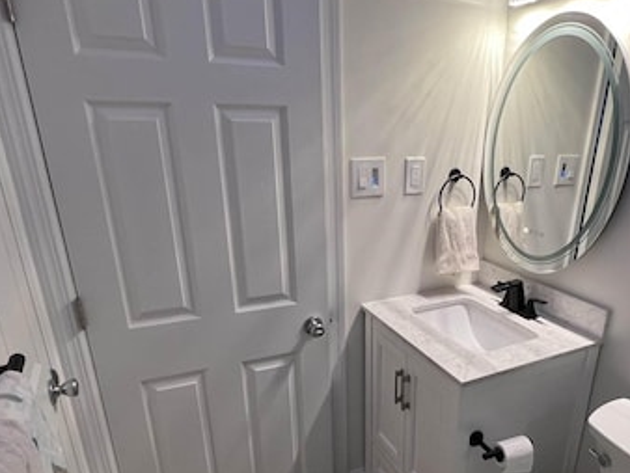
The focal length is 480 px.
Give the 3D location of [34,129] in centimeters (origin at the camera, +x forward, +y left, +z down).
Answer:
(132, 64, -24)

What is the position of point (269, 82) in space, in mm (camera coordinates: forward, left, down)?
(1457, 107, -414)

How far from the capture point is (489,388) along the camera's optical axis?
1202 mm

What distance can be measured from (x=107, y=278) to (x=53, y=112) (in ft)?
1.39

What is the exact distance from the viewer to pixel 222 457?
1628 millimetres

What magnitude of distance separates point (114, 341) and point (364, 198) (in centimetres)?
87

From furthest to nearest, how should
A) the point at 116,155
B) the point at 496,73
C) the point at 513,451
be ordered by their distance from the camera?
1. the point at 496,73
2. the point at 116,155
3. the point at 513,451

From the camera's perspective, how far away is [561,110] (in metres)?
1.47

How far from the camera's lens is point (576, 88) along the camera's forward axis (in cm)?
142

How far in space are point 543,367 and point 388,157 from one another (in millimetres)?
843

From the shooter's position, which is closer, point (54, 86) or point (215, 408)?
point (54, 86)

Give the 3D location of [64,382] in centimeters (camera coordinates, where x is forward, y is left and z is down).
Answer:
(136, 64, 40)

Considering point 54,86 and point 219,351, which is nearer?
point 54,86

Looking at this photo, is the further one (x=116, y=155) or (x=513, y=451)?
(x=116, y=155)

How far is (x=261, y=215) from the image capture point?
1.52 meters

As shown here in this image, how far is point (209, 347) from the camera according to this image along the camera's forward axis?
1.54m

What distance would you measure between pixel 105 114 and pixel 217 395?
866mm

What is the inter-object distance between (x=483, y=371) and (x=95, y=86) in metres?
1.21

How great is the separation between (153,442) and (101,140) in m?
0.91

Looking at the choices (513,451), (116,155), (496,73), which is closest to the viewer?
(513,451)

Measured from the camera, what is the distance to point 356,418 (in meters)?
1.80

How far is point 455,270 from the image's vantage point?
1727 millimetres

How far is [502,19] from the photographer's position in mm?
1710
